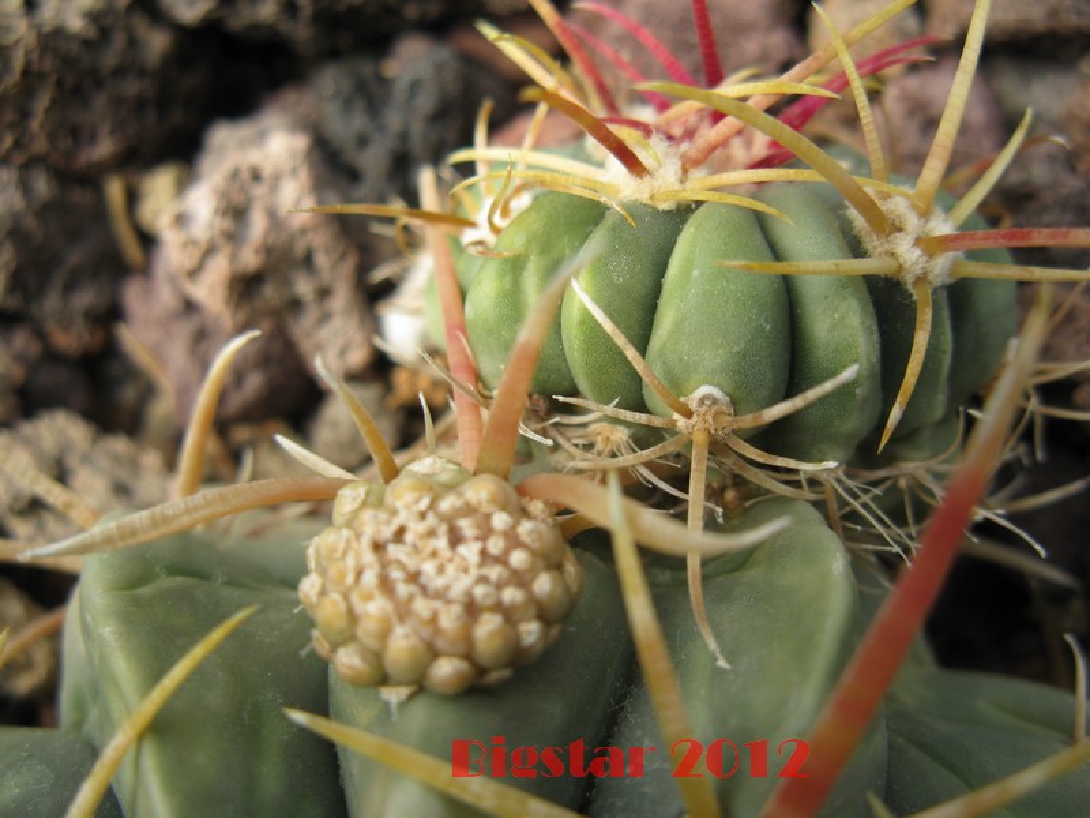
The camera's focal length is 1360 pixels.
1. What does the brown rock at (255, 269) measure lengthwise? In mm, please.
29 mm.
2. What width must the gripper clear to close on the brown rock at (255, 269)? In mm, please.
20 mm.
3. Out of the white woolly areole at (906, 241) and the brown rock at (255, 269), which one is the farther away?
The brown rock.
